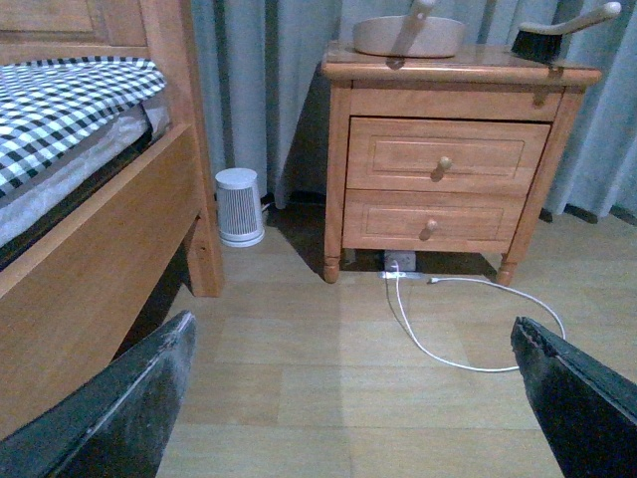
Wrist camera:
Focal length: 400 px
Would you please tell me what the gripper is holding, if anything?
Nothing at all.
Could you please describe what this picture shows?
The picture shows a bedroom with a wooden bed on the left, a wooden cabinet with items on top in front of blue-grey curtains, a white cylindrical object, and a white cable on the floor, with black gripper fingers at the edges.
What's the range from the camera to the wooden bed located at [90, 230]? In millimeters, please. Leave out the unit.
395
Tell me the distance from the camera to the surface at [323, 273]. In millimeters, please. Leave out the unit.
1003
Are the camera and the surface at [22, 91] separated by more than 800 mm? Answer yes or no.
no
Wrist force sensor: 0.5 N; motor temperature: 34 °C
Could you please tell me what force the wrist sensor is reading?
The wrist force sensor is reading 0.5 N.
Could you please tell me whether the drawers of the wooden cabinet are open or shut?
The drawers are shut.
Which one is more distant from the lens: the spot located at [409, 35] or the power strip located at [398, 264]?
power strip
